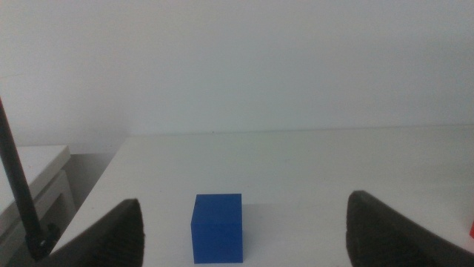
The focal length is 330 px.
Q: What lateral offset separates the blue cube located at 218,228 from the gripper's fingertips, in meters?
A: 0.021m to the left
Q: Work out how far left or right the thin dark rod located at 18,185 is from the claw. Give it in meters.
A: 0.267m to the left
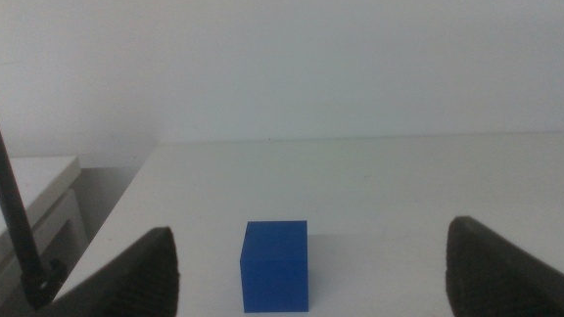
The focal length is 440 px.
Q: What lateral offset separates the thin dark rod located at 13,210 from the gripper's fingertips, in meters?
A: 0.268m to the left
